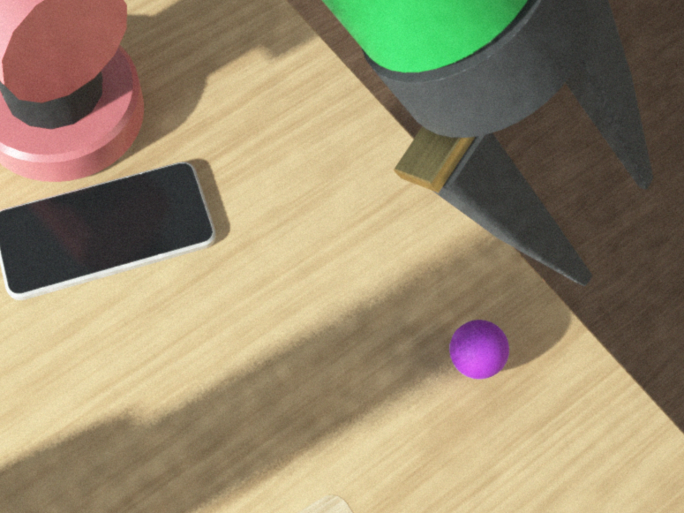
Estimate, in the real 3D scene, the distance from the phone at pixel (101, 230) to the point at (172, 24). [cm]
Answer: 19.4 centimetres
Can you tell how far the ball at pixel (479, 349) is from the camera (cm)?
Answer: That's 67.0 centimetres.
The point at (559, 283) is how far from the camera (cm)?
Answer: Estimated at 159.5 centimetres.
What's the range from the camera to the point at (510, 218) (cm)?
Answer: Approximately 34.4 centimetres.
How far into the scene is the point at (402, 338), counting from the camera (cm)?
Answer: I'd say 71.2 centimetres.
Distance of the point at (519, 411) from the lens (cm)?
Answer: Close to 69.3 centimetres.
